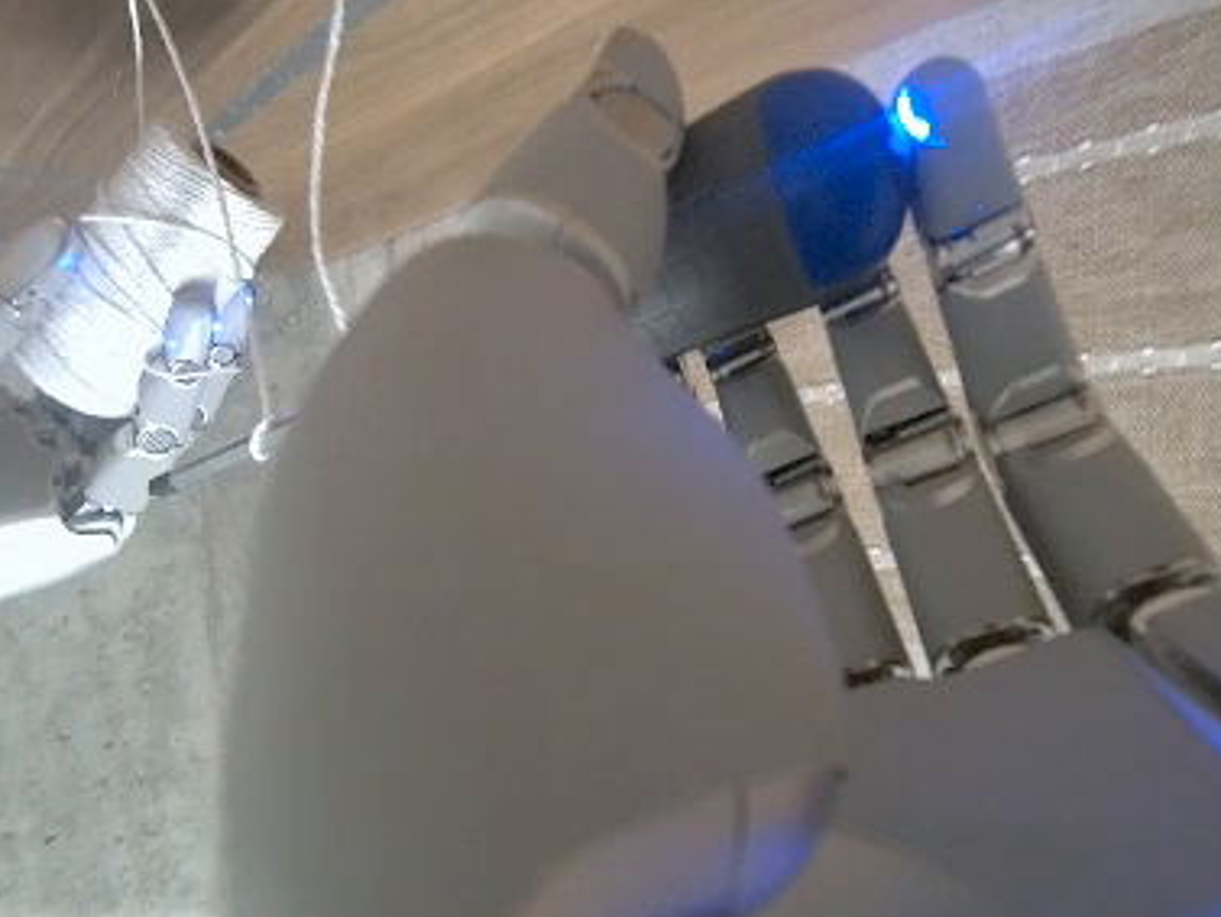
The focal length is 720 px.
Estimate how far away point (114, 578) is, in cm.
79.9
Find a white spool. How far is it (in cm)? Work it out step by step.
Location: (157, 247)
Edge pixels: (52, 393), (216, 176)
Size in the image = sqrt((216 - 52)**2 + (393 - 176)**2) = 272 px
Actual size ~ 9.1 cm
Depth = focal length * actual size / size in the image = 720 * 9.1 / 272 = 24.1 cm
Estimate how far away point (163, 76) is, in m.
0.440
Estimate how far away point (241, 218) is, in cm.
26.0
